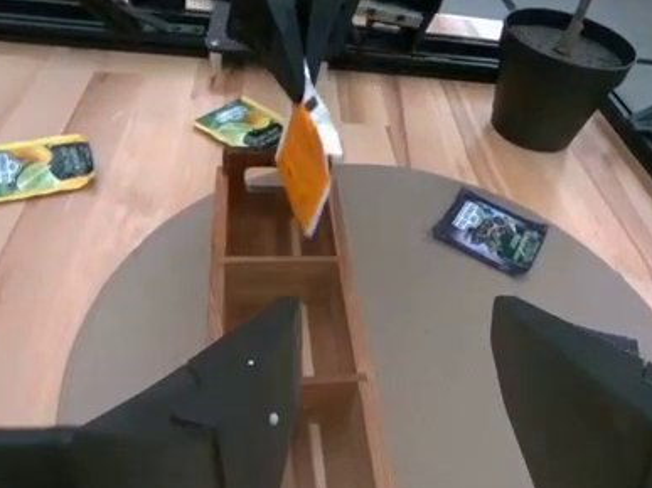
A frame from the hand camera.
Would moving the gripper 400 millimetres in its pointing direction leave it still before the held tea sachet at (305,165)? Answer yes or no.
no
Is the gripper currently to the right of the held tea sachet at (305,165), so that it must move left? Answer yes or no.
yes
